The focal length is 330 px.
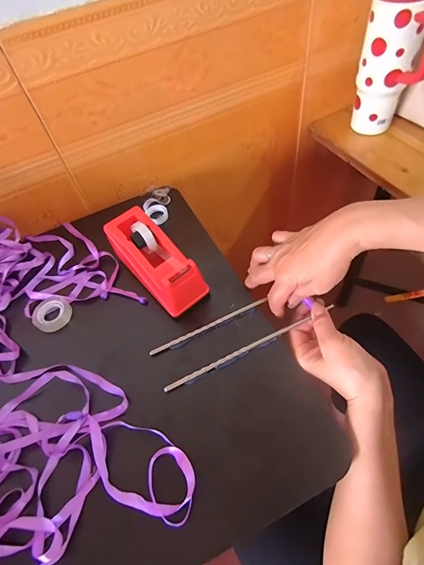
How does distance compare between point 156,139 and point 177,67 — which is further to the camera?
point 156,139

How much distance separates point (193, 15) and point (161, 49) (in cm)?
6.0

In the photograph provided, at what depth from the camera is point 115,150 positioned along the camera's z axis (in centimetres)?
54.6

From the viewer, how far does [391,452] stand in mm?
320

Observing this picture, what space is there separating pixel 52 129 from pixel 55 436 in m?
0.41

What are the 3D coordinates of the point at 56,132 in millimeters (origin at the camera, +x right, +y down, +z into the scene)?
(-229, -222, 480)

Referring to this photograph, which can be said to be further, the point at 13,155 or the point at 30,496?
the point at 13,155

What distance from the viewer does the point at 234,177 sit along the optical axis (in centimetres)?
69.8

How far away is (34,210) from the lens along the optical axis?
0.55 metres

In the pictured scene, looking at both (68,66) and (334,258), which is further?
(68,66)

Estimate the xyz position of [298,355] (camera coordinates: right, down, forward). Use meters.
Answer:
(0.099, 0.083, 0.372)

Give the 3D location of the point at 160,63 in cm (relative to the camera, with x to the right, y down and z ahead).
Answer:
(-7.6, -32.4, 48.3)

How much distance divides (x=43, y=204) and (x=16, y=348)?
253mm

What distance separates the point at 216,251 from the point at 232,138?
27.4 cm

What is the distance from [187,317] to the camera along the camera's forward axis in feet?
1.39

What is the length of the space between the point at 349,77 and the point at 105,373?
70.3 cm

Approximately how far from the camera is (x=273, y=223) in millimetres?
885

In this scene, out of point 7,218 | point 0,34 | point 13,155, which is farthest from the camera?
point 7,218

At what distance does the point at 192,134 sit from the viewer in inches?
23.31

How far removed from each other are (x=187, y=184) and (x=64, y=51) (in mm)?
294

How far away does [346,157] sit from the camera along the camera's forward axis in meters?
0.62

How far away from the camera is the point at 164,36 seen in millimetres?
458

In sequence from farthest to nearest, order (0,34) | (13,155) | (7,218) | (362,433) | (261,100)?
(261,100), (7,218), (13,155), (0,34), (362,433)
